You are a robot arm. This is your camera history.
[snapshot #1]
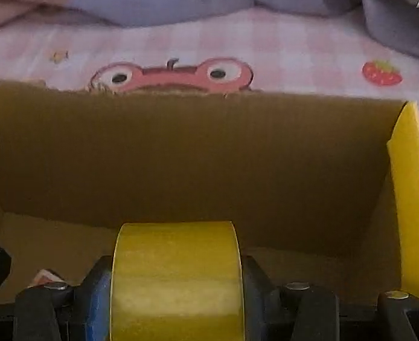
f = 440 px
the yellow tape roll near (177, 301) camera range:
0.11 meters
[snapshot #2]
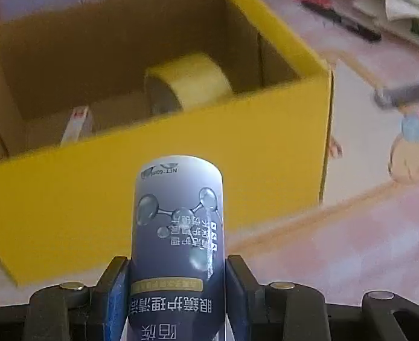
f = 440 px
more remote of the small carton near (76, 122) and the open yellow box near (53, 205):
the small carton
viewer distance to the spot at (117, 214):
0.28 meters
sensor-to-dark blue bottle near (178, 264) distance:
0.12 meters
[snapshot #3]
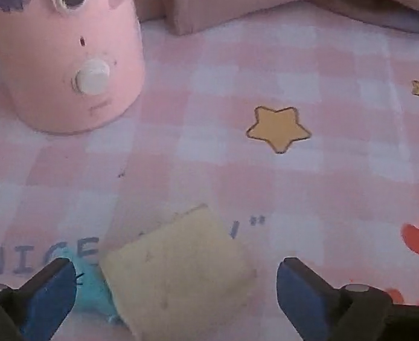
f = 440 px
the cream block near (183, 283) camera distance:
0.17 meters
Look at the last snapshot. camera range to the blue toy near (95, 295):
0.19 meters
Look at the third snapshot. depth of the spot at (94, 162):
0.24 meters
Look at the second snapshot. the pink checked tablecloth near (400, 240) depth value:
0.32 meters
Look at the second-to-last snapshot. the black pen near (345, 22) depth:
0.53 meters
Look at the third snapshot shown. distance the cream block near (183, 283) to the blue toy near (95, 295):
0.05 meters
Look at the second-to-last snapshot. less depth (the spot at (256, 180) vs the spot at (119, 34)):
the spot at (256, 180)
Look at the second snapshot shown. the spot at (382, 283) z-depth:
0.34 meters
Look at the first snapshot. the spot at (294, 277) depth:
0.26 meters
